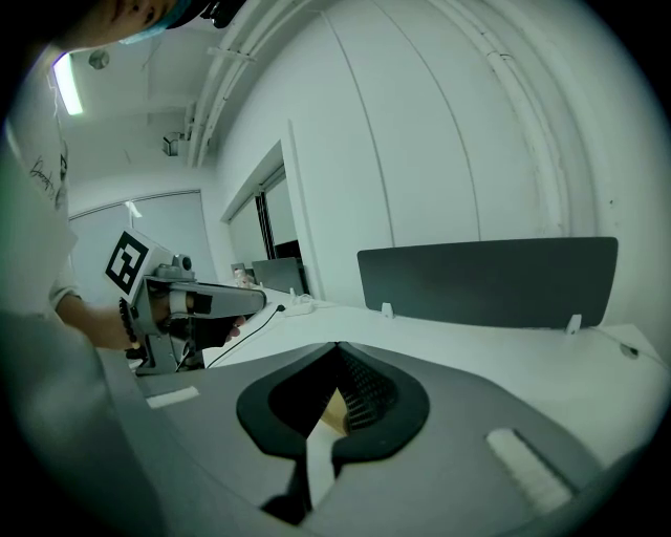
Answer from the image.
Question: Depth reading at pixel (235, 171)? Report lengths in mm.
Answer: 1416 millimetres

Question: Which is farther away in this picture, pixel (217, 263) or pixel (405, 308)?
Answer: pixel (217, 263)

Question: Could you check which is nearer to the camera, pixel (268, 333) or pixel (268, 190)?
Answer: pixel (268, 333)

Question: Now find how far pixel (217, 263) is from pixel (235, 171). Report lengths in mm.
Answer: 1532 millimetres

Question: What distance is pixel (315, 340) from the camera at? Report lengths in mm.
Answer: 506 millimetres

